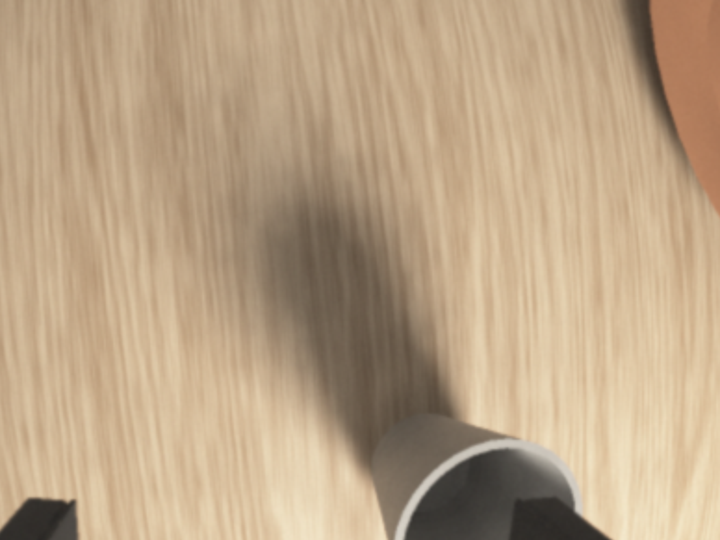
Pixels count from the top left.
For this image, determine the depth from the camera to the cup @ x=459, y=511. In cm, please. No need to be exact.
28cm
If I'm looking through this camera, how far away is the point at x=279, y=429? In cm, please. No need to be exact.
28cm
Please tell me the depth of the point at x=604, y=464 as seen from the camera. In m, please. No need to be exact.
0.32m
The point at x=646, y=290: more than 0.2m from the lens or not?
Yes
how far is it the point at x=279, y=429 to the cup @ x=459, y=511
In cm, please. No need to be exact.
9cm
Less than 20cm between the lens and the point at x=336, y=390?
No
